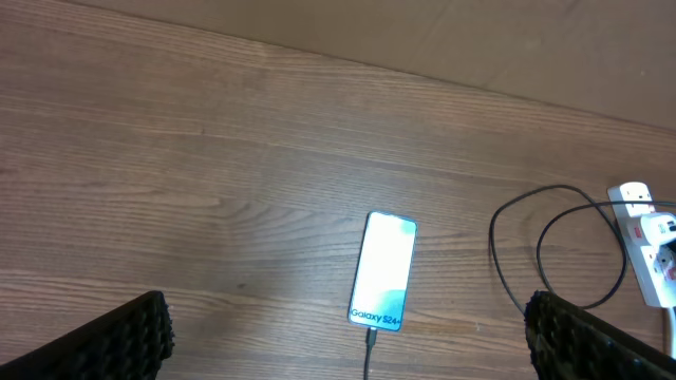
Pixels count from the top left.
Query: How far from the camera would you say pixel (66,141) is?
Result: 44.7 cm
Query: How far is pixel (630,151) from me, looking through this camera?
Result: 63.6 cm
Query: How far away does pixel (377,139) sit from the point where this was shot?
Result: 53.7 cm
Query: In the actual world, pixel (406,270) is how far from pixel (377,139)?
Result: 20.2 cm
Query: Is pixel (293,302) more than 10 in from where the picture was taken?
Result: yes
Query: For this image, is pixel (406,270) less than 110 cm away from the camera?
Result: yes
